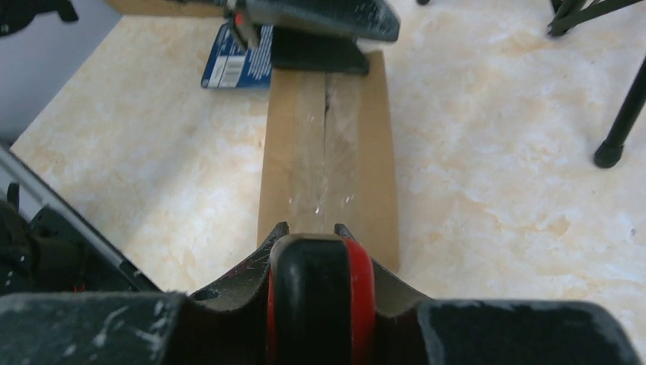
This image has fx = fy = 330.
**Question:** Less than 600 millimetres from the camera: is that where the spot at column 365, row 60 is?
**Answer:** yes

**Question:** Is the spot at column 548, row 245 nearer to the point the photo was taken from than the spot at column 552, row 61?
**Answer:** yes

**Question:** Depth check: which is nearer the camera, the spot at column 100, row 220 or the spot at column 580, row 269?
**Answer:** the spot at column 580, row 269

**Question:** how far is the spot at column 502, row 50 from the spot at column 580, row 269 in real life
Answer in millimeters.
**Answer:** ~244 millimetres

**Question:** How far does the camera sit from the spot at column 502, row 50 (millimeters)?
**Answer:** ~371 millimetres

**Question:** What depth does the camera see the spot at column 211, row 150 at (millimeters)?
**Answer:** ~414 millimetres

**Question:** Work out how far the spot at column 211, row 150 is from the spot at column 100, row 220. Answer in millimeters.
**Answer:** ~170 millimetres

